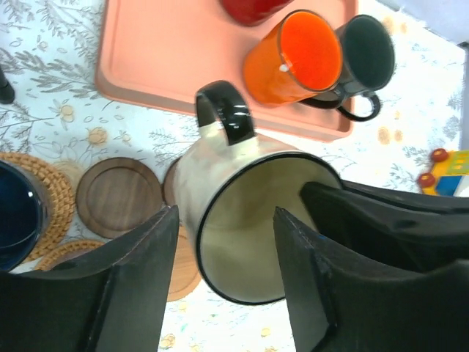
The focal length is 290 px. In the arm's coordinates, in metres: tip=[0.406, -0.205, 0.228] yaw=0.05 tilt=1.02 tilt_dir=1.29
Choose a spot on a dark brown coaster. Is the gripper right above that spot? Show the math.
Dark brown coaster: pixel (117, 196)
Going straight down, the gripper lands at: (147, 203)
Error right in the picture ≈ -0.033 m
Error up in the picture ≈ 0.007 m
Picture right, in the arm's axes = (cos(yaw), sin(yaw)) = (cos(0.05), sin(0.05)) = (0.999, 0.050)
Picture up, in the arm's axes = (-sin(yaw), cos(yaw)) = (-0.050, 0.999)
Move = error right × picture right + error up × picture up = -0.033 × (0.999, 0.050) + 0.007 × (-0.050, 0.999) = (-0.033, 0.005) m
Goal = tip + move = (0.406, -0.205) + (-0.033, 0.005) = (0.373, -0.200) m
Distance to move = √((-0.033)² + 0.005²) = 0.033 m
Lined up (within 0.02 m)? 0.033 ≥ 0.02, so no
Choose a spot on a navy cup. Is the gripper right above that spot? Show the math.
Navy cup: pixel (15, 213)
Going straight down, the gripper lands at: (147, 203)
Error right in the picture ≈ -0.124 m
Error up in the picture ≈ -0.008 m
Picture right, in the arm's axes = (cos(yaw), sin(yaw)) = (cos(0.05), sin(0.05)) = (0.999, 0.050)
Picture up, in the arm's axes = (-sin(yaw), cos(yaw)) = (-0.050, 0.999)
Move = error right × picture right + error up × picture up = -0.124 × (0.999, 0.050) + (-0.008) × (-0.050, 0.999) = (-0.123, -0.014) m
Goal = tip + move = (0.406, -0.205) + (-0.123, -0.014) = (0.283, -0.219) m
Distance to move = √((-0.123)² + (-0.014)²) = 0.124 m
Lined up (within 0.02 m)? 0.124 ≥ 0.02, so no
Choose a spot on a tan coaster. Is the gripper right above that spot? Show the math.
Tan coaster: pixel (179, 271)
Going straight down, the gripper lands at: (147, 203)
Error right in the picture ≈ 0.040 m
Error up in the picture ≈ -0.082 m
Picture right, in the arm's axes = (cos(yaw), sin(yaw)) = (cos(0.05), sin(0.05)) = (0.999, 0.050)
Picture up, in the arm's axes = (-sin(yaw), cos(yaw)) = (-0.050, 0.999)
Move = error right × picture right + error up × picture up = 0.040 × (0.999, 0.050) + (-0.082) × (-0.050, 0.999) = (0.044, -0.080) m
Goal = tip + move = (0.406, -0.205) + (0.044, -0.080) = (0.450, -0.285) m
Distance to move = √(0.044² + (-0.080)²) = 0.091 m
Lined up (within 0.02 m)? 0.091 ≥ 0.02, so no
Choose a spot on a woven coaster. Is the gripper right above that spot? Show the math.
Woven coaster: pixel (51, 183)
Going straight down, the gripper lands at: (147, 203)
Error right in the picture ≈ -0.095 m
Error up in the picture ≈ 0.020 m
Picture right, in the arm's axes = (cos(yaw), sin(yaw)) = (cos(0.05), sin(0.05)) = (0.999, 0.050)
Picture up, in the arm's axes = (-sin(yaw), cos(yaw)) = (-0.050, 0.999)
Move = error right × picture right + error up × picture up = -0.095 × (0.999, 0.050) + 0.020 × (-0.050, 0.999) = (-0.096, 0.015) m
Goal = tip + move = (0.406, -0.205) + (-0.096, 0.015) = (0.310, -0.190) m
Distance to move = √((-0.096)² + 0.015²) = 0.097 m
Lined up (within 0.02 m)? 0.097 ≥ 0.02, so no
